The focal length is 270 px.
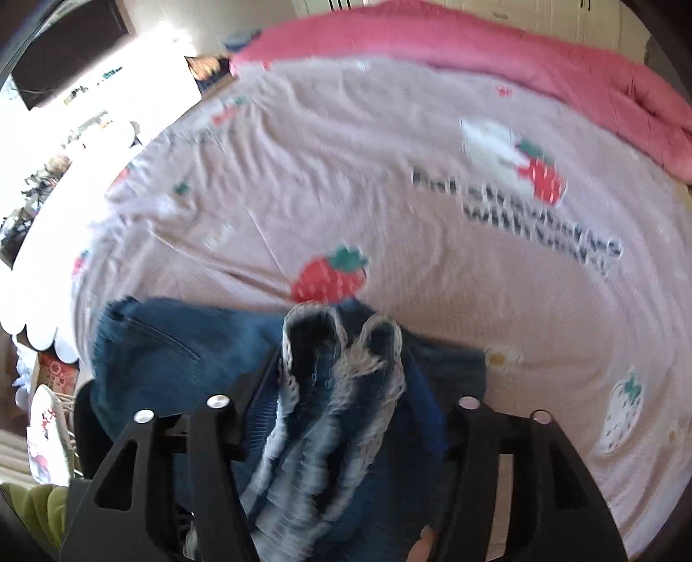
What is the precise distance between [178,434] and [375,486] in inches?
4.60

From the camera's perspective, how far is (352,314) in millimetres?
175

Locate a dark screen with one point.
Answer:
(65,56)

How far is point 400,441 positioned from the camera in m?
0.129

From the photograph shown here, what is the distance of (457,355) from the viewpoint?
0.481ft

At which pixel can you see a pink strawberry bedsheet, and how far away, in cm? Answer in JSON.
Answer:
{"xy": [389, 195], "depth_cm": 25.4}

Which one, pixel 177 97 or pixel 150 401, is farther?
pixel 177 97

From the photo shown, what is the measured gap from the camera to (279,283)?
0.764 feet

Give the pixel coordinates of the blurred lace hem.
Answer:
[341, 389]

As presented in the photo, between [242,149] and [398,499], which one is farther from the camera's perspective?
[242,149]

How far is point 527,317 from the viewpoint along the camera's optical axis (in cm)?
17.3

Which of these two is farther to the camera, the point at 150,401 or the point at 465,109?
the point at 465,109

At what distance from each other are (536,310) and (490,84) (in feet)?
1.428

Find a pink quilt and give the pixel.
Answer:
[519,56]

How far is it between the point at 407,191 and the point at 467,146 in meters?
0.114

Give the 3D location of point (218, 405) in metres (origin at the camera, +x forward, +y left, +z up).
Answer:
(0.067, 0.037, -0.035)

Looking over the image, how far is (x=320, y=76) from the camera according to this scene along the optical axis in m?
0.429

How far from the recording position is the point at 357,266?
0.226 metres

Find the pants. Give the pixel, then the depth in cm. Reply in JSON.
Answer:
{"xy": [173, 359], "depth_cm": 18.2}

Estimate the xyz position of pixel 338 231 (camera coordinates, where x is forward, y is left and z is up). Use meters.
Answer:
(0.246, 0.004, 0.050)

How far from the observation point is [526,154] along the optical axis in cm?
24.2

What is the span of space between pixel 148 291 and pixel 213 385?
7.11 inches
